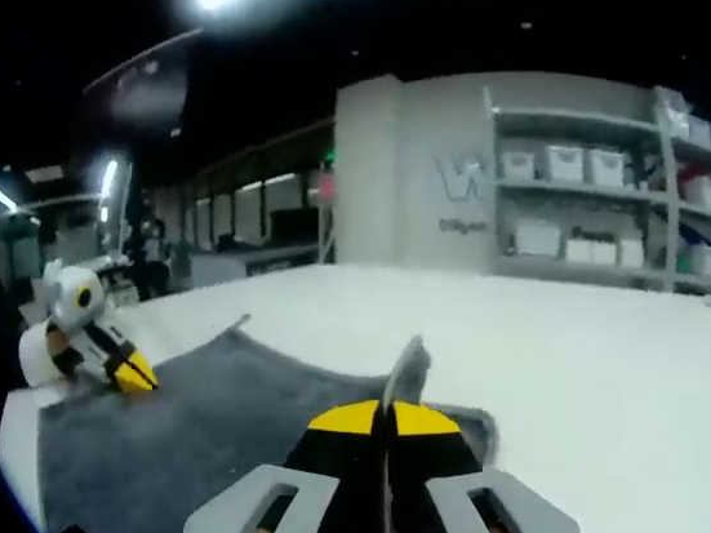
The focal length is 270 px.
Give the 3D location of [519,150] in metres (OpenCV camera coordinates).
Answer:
(1.441, -1.065, 1.973)

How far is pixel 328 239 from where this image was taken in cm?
286.2

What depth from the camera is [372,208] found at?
267.3cm

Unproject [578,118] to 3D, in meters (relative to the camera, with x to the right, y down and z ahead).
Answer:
(1.563, -1.102, 1.245)

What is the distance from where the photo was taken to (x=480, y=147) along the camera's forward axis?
2212mm

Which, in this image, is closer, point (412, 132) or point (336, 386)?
point (336, 386)

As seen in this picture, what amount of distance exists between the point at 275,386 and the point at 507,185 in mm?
1912

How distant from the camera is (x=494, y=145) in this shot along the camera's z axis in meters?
1.62

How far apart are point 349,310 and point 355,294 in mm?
126

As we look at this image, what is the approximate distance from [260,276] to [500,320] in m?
0.76

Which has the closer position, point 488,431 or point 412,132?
point 488,431

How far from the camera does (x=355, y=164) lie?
267.8 cm

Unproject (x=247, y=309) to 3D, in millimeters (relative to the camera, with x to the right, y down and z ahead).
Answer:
(-231, 88, 544)

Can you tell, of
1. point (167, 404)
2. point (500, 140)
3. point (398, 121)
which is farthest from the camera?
point (398, 121)

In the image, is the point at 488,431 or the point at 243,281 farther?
the point at 243,281

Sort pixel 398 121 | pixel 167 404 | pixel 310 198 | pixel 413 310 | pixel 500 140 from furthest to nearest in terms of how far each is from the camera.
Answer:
pixel 310 198, pixel 398 121, pixel 500 140, pixel 413 310, pixel 167 404

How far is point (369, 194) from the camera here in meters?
2.66

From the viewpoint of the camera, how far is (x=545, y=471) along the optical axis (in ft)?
0.38

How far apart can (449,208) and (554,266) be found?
1133 millimetres

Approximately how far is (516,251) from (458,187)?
0.85 meters

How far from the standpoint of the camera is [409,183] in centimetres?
259.5

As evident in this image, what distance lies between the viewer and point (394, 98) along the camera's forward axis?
7.912ft

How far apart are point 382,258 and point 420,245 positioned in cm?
39.5
